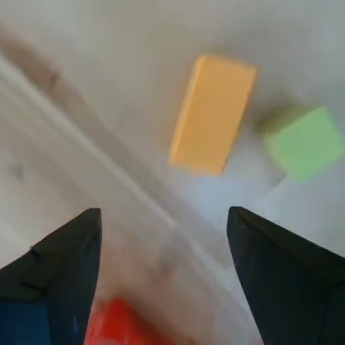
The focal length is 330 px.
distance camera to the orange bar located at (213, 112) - 16.9 centimeters
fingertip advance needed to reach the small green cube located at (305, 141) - 7.3 centimeters
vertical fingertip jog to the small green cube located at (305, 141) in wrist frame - 0.9 centimeters up
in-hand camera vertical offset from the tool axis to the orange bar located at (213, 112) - 2.5 centimeters up
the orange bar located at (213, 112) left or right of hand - right
